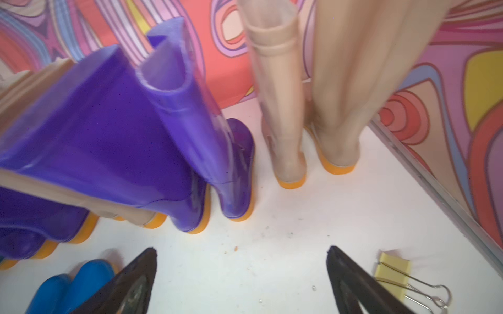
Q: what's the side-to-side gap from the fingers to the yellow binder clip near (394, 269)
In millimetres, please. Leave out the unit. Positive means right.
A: 194
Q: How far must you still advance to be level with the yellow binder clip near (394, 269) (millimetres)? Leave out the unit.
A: 81
